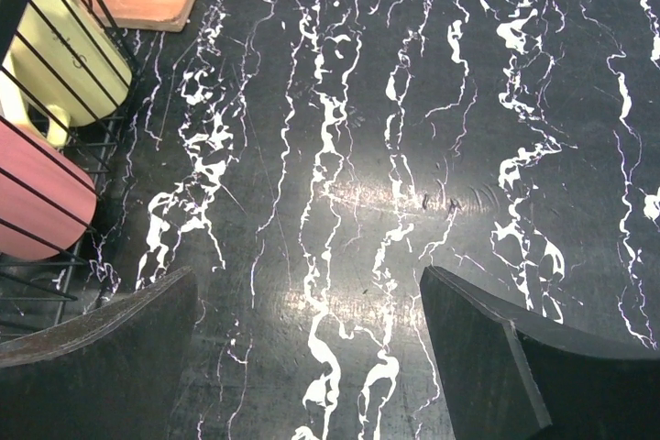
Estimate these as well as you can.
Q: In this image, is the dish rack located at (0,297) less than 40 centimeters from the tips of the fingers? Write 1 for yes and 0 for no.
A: 1
